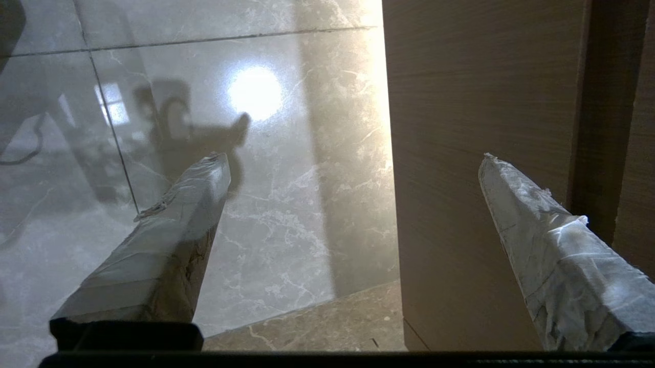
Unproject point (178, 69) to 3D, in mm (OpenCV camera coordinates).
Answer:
(-252, -192, 545)

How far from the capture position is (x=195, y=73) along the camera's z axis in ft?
1.821

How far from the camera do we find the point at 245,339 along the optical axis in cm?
67.3

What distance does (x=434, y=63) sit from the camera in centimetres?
34.3

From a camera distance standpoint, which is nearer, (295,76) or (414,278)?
(414,278)

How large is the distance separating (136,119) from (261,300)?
16.70 inches

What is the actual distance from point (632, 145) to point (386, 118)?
0.513 meters

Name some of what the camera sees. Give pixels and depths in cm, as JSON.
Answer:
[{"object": "drawer", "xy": [460, 154], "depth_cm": 33.2}]

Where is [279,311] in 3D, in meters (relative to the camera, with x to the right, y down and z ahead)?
(-0.110, 0.279, 0.716)

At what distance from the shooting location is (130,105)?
0.536 metres

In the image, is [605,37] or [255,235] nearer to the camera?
[605,37]

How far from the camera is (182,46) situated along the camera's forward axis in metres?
0.539

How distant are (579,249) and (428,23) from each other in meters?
0.321

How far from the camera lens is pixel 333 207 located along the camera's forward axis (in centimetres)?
69.6

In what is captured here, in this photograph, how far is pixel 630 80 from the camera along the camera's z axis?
7.18 inches

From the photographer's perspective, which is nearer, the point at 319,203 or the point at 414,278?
the point at 414,278

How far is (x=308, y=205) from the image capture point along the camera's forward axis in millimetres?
677

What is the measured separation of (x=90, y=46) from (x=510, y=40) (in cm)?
57.5
